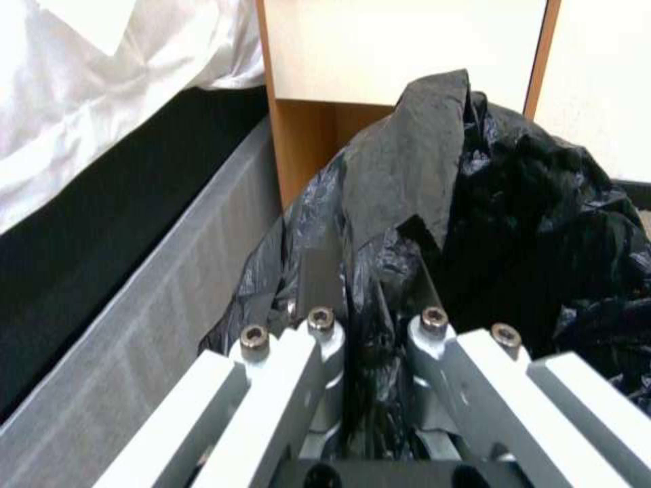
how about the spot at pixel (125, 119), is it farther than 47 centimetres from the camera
No.
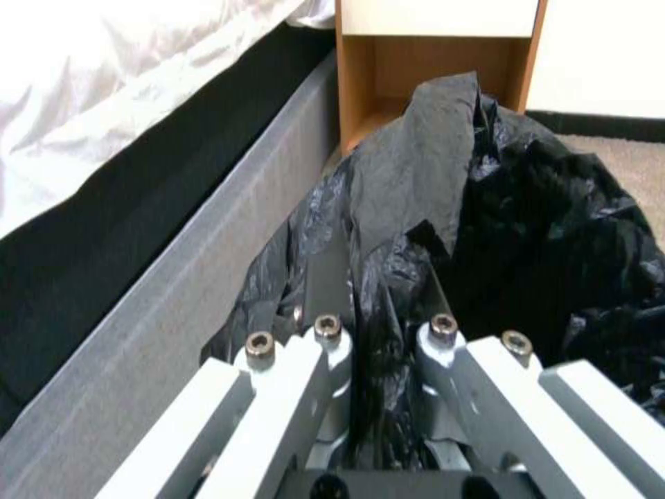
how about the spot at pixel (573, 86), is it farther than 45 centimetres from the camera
Yes.
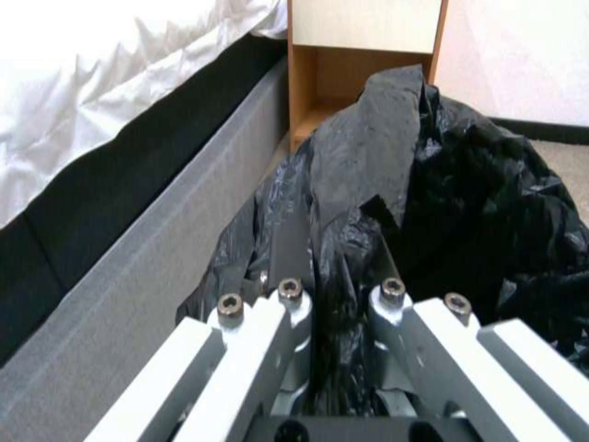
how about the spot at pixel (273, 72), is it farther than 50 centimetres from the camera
Yes.
